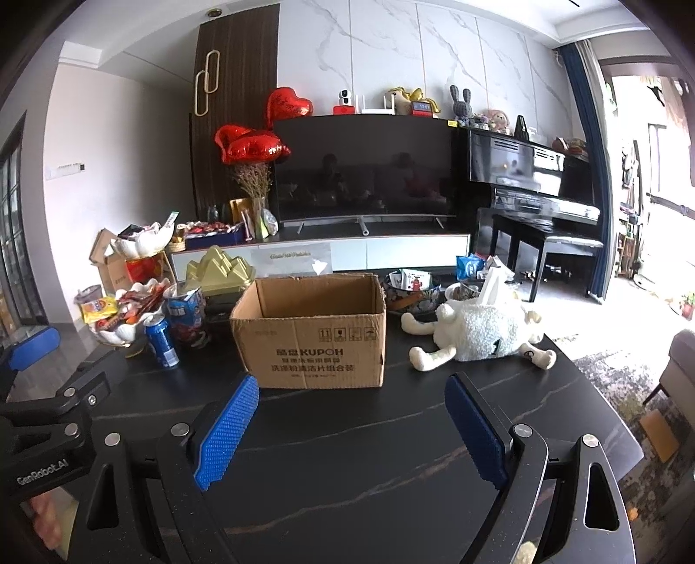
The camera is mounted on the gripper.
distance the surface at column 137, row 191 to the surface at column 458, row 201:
3.1 m
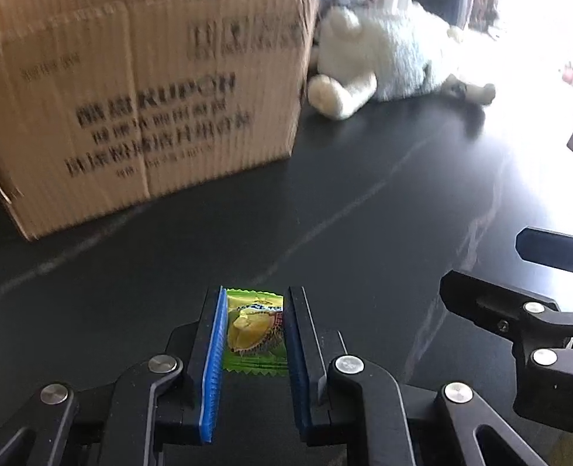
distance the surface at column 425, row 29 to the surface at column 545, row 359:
0.4 m
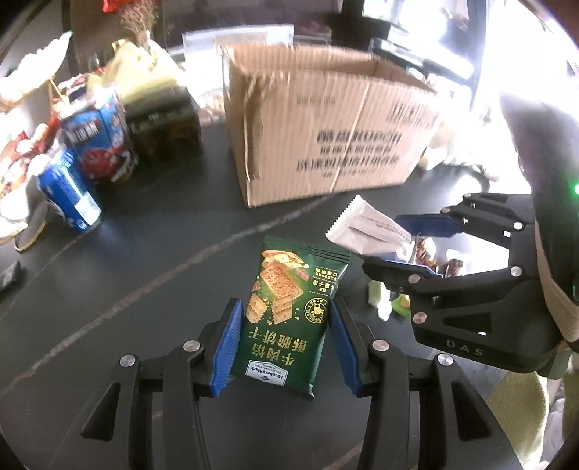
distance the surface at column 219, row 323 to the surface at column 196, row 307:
0.1 m
